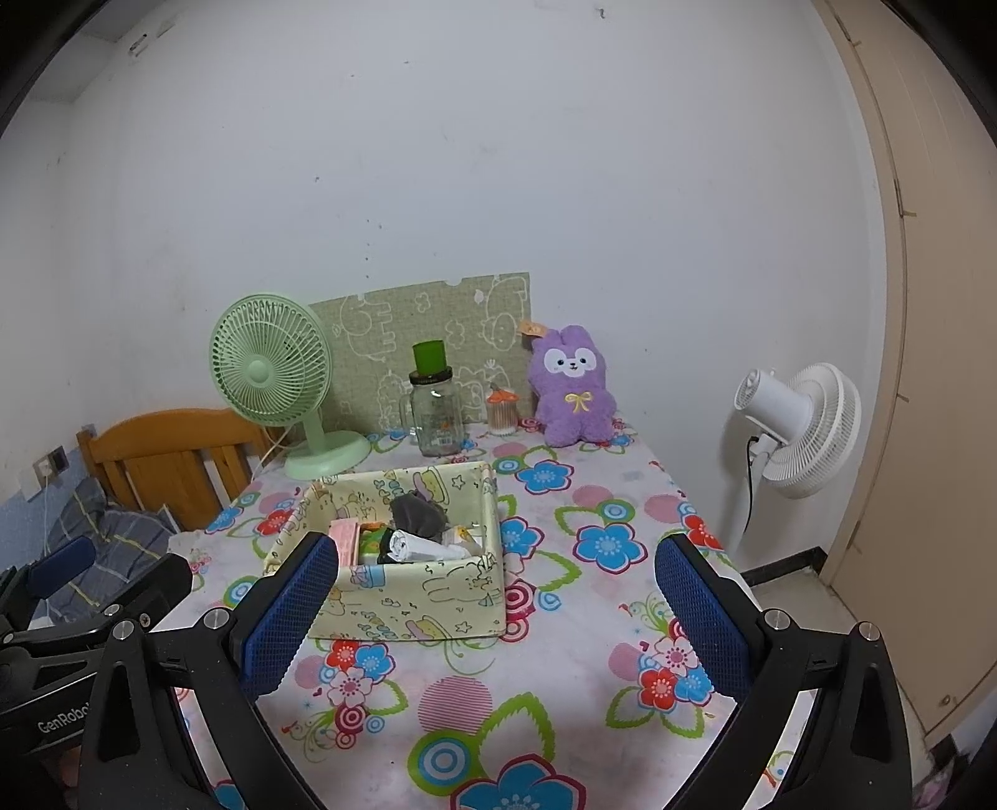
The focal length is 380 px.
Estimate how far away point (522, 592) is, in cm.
34.7
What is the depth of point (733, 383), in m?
0.749
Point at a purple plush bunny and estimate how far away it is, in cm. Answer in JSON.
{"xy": [576, 406], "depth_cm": 61.0}
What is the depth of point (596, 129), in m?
0.553
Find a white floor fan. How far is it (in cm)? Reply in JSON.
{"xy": [808, 417], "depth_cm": 56.0}
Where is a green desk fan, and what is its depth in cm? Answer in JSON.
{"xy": [271, 358], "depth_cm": 48.3}
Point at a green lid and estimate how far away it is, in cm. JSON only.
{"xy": [430, 352], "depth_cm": 59.0}
